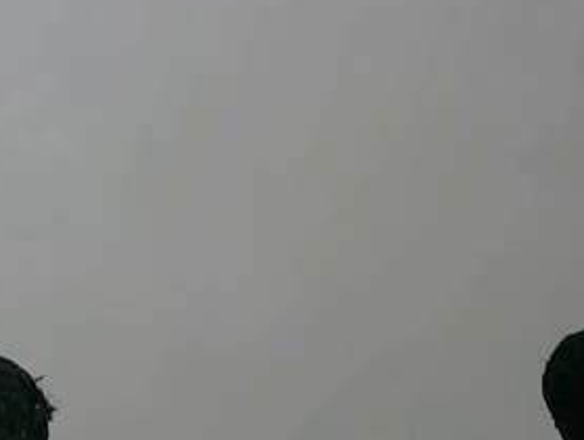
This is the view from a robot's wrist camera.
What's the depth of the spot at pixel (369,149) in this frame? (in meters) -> 0.38
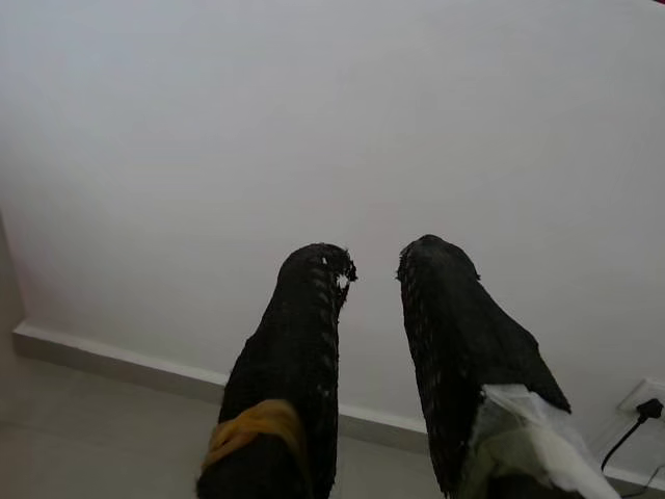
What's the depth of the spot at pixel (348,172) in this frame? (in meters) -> 0.57
